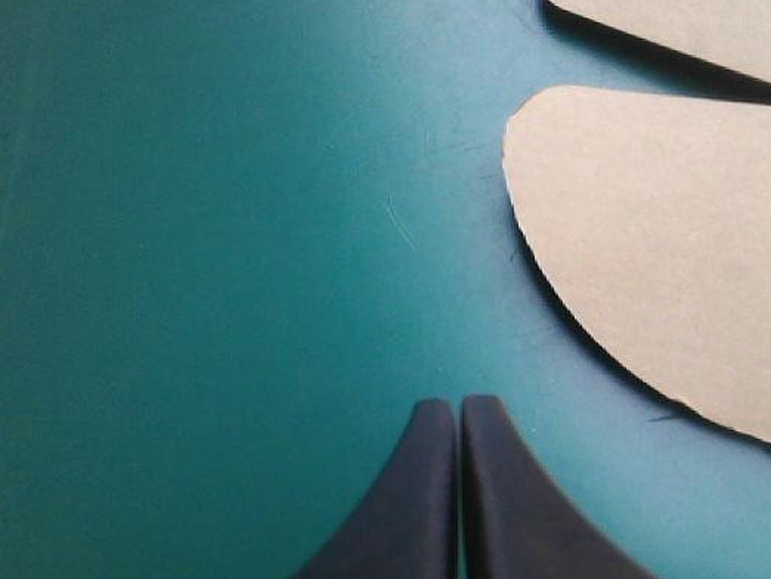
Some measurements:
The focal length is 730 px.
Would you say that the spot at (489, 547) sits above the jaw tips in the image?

No

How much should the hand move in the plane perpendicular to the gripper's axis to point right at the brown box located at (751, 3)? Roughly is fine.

Right by 91 mm / up by 66 mm

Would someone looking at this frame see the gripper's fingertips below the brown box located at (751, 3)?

Yes

